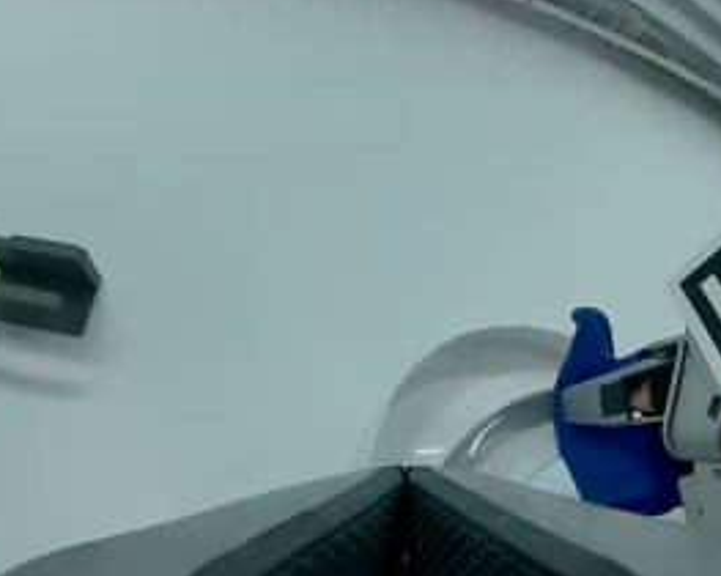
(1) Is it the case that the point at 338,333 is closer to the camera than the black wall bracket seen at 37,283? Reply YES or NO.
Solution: NO.
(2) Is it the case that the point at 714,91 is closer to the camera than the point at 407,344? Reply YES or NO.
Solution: NO.
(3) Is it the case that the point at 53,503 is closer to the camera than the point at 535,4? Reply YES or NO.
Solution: YES.
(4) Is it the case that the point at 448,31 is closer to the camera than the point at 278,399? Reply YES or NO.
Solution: NO.
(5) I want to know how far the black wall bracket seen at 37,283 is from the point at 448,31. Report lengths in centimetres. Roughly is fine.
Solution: 157 cm.
